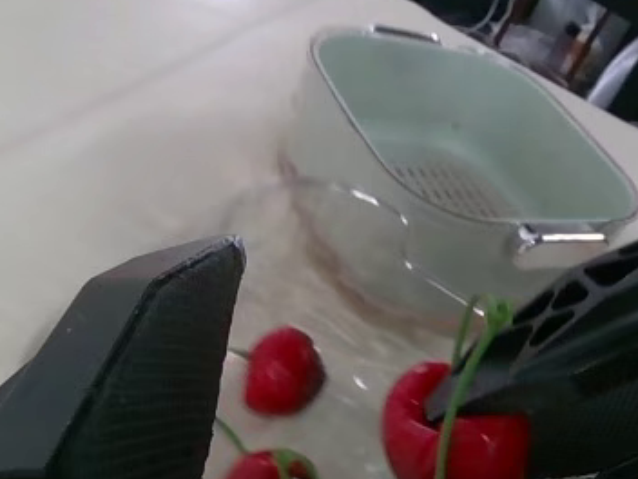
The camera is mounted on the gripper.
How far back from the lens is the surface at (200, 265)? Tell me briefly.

Close to 9 cm.

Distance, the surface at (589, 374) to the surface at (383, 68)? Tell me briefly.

Roughly 29 cm in a straight line.

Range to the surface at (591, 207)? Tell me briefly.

Somewhere near 35 cm.

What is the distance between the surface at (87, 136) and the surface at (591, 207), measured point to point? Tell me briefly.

Around 25 cm, point to point.

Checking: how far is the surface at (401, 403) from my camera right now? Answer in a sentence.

I'd estimate 14 cm.

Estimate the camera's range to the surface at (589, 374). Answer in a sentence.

The surface at (589, 374) sits about 11 cm away.

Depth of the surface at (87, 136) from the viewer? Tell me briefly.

Looks like 36 cm.

